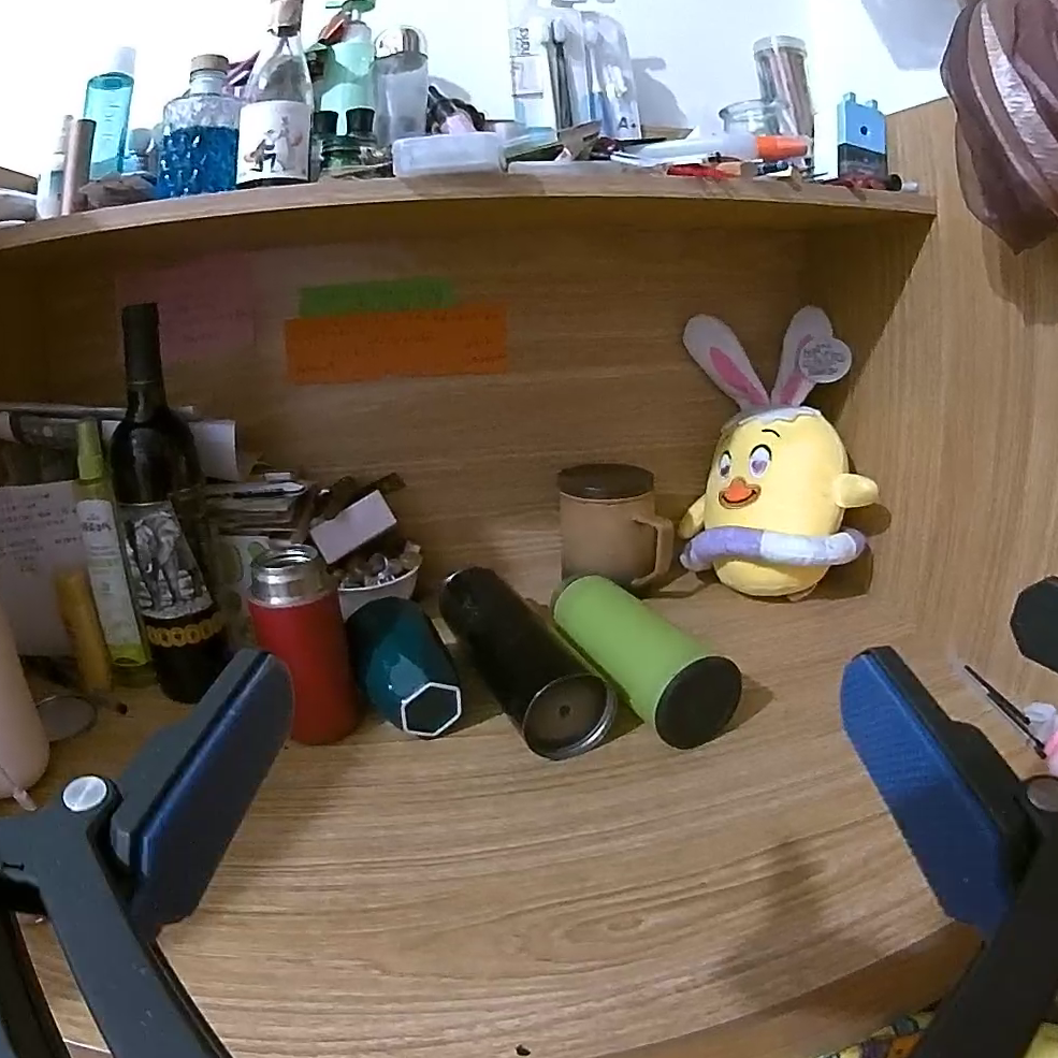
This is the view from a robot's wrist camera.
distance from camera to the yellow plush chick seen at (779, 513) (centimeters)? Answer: Around 55.7 centimeters.
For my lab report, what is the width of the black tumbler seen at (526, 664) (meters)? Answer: Around 0.057 meters.
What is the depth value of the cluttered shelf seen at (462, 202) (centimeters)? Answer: Around 39.3 centimeters.
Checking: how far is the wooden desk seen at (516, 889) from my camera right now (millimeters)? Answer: Around 283 millimeters.
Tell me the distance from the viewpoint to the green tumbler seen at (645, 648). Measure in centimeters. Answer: Around 42.1 centimeters.
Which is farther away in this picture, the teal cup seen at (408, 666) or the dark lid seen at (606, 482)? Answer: The dark lid.
